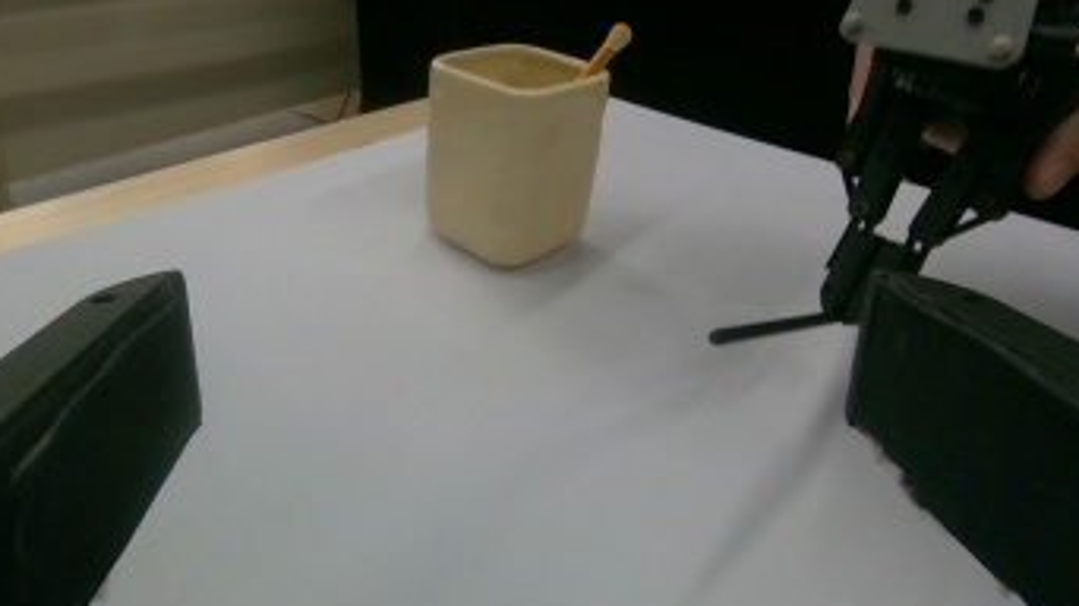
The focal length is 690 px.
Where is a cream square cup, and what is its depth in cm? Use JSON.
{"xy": [509, 162], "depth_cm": 36.9}
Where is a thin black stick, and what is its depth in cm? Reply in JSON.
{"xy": [768, 329], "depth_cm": 36.6}
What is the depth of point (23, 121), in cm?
137.4
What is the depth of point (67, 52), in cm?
138.4
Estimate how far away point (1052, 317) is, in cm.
39.5
